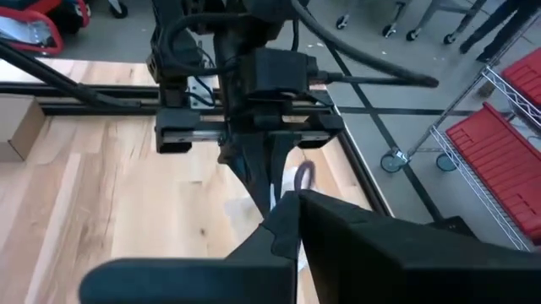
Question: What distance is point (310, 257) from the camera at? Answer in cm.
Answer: approx. 7.7cm

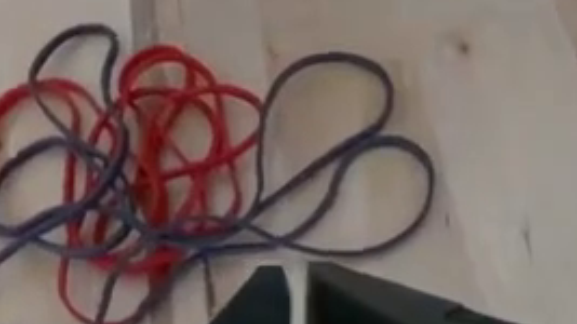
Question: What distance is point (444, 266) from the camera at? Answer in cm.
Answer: approx. 18.4cm

